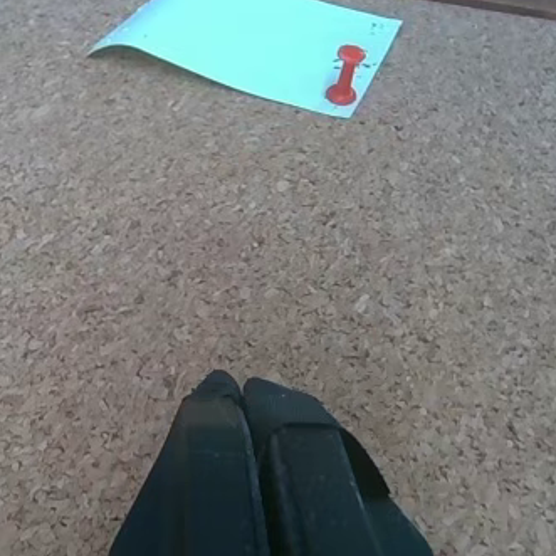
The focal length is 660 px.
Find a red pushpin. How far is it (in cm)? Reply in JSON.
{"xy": [343, 78], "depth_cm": 16.6}
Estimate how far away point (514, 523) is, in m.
0.09
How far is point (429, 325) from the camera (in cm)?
11.6
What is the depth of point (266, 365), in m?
0.11
